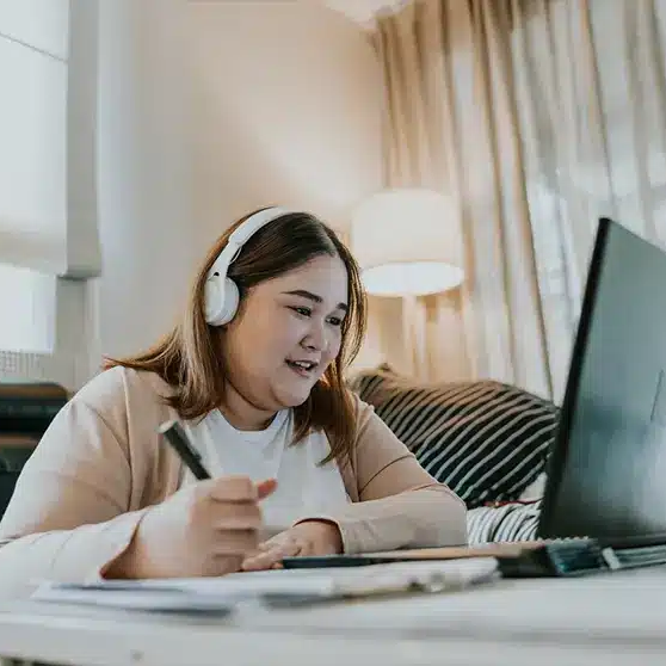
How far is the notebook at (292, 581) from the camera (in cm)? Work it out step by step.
Endpoints: (31, 599), (497, 569)
True size ≈ 24.4 cm
Apparent size = √((497 − 31)² + (599 − 569)²) = 467 px
Focal length ≈ 910 px
Distance = focal length × true size ÷ apparent size = 910 × 24.4 ÷ 467 = 47.5 cm
